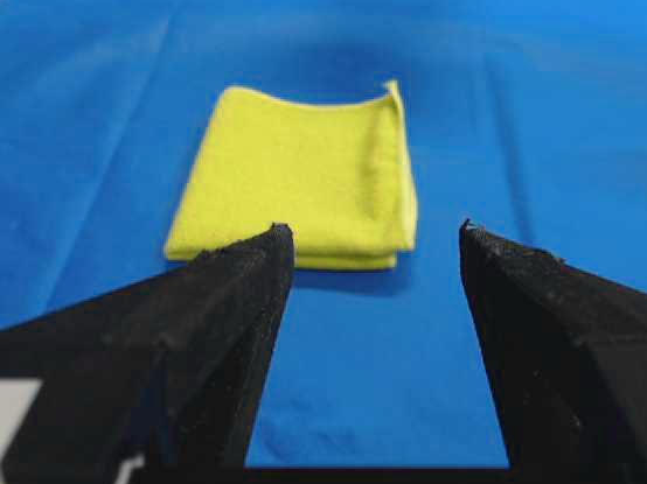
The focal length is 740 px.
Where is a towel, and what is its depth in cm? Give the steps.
Pixel: (298, 188)
Opposite edges: (189, 175), (411, 175)
Apparent span = 411 - 189 = 222 px
Physical span ≈ 14.7 cm
Depth = focal length × physical span / apparent span = 740 × 14.7 / 222 = 49.0 cm
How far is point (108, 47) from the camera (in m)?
0.622
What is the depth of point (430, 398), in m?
0.397
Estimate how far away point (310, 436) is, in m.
0.379
